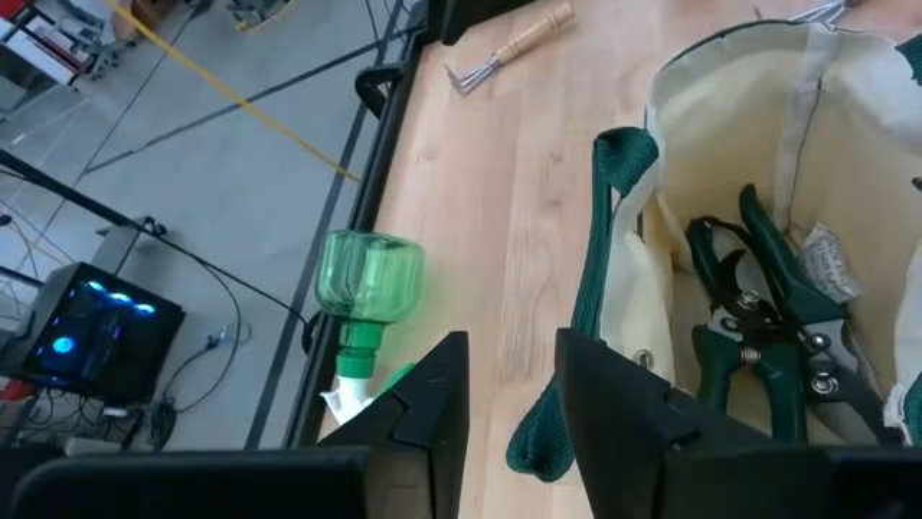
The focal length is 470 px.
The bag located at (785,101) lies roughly 0.200 m from the fingertips.
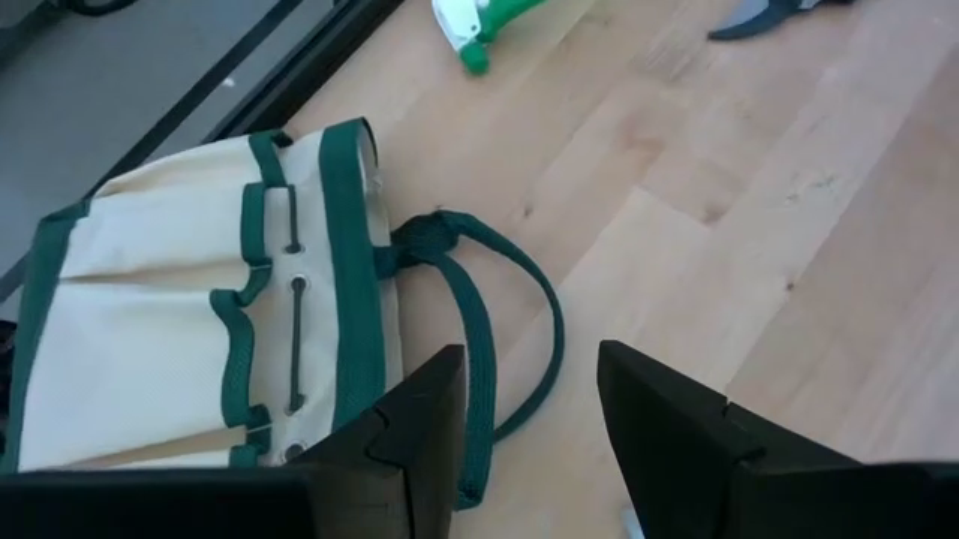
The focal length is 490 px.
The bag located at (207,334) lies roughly 0.136 m from the fingertips.
